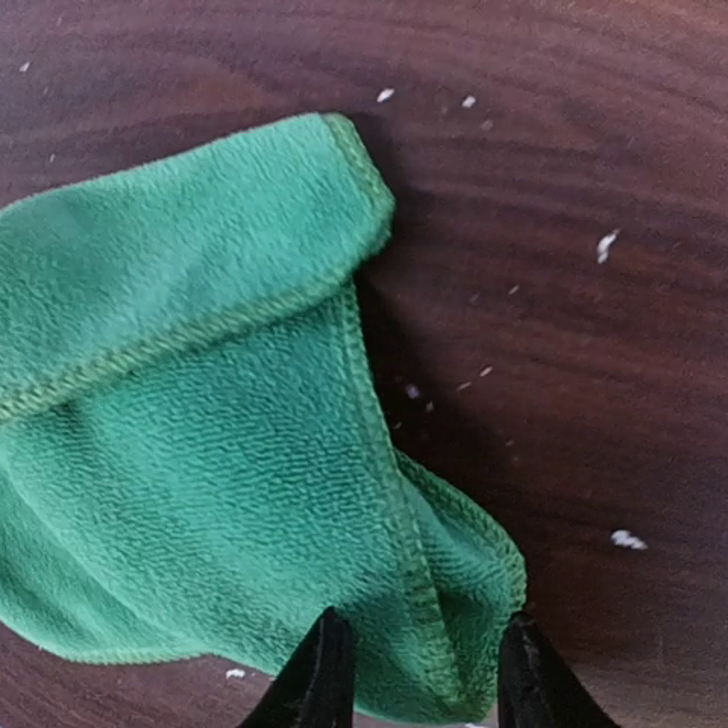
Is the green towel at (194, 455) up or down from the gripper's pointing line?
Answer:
up
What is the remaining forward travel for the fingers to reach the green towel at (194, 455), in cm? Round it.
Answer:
about 2 cm
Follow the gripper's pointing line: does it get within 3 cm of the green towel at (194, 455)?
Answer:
no
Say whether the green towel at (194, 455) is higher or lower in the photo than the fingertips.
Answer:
higher
